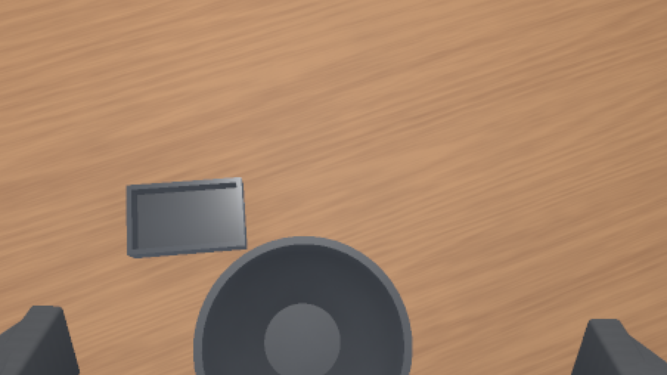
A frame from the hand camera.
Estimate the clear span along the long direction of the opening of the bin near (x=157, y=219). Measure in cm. 6.8
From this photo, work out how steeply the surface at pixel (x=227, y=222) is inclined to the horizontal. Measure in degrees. 0
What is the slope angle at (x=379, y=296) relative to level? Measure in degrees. 71
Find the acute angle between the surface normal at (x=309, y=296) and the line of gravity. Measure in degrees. 52
